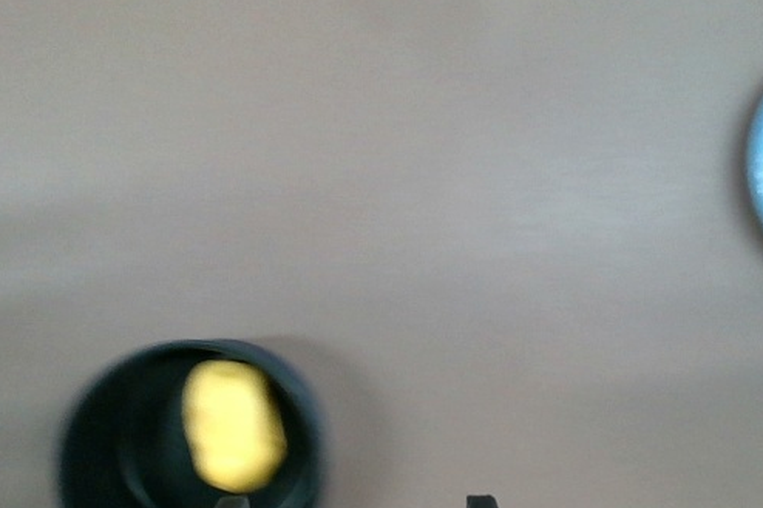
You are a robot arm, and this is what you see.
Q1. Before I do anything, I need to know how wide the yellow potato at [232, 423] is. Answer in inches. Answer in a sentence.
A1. The yellow potato at [232, 423] has a width of 2.8 in.

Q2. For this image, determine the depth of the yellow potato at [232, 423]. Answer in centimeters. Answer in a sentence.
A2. Relative to the camera, the yellow potato at [232, 423] sits at a depth of 41.8 cm.

